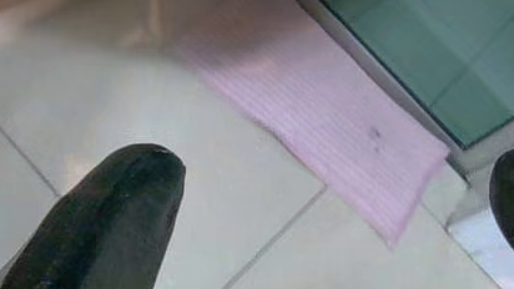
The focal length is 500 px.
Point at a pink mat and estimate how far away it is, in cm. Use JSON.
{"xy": [315, 105], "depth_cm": 98.4}
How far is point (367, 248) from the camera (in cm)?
90.2
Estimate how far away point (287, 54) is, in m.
1.008
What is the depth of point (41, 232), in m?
0.066
